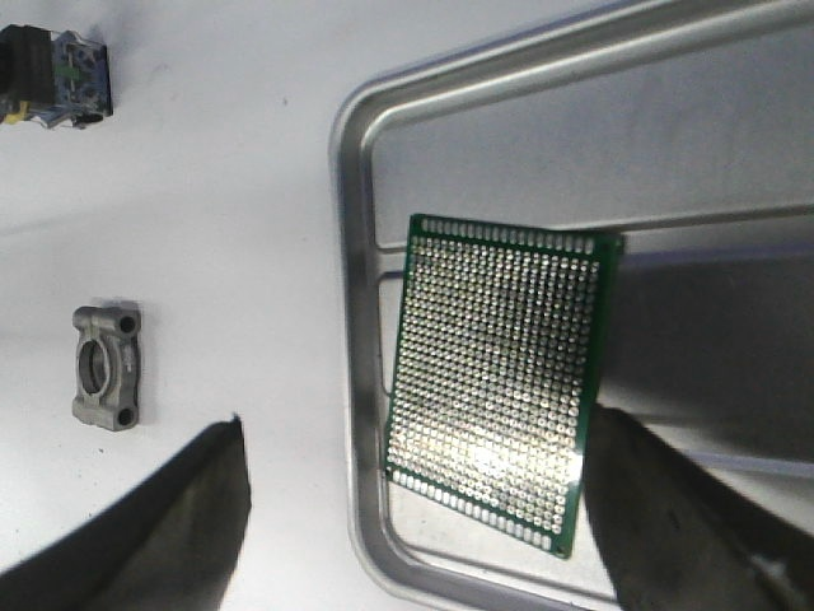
<question>Side offset from my fingertips to the tray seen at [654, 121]?</question>
<answer>54 millimetres right.</answer>
<question>How far away is the thin green circuit board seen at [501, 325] from the hand's fingertips?</question>
<answer>Around 59 millimetres.</answer>
<question>Give the along-axis distance from the fingertip plane to the tray.</question>
<answer>Around 50 millimetres.</answer>
